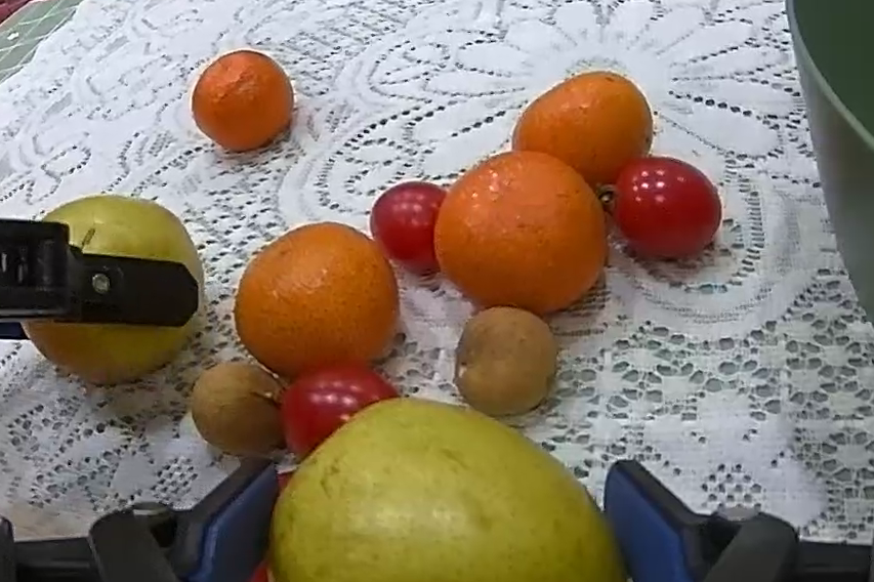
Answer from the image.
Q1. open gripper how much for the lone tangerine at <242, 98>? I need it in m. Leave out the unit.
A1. 0.04

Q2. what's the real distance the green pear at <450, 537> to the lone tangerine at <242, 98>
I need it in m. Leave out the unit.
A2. 0.24

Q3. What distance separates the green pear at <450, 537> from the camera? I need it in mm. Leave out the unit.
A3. 106

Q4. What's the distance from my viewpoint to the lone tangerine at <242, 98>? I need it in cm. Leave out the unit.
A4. 30

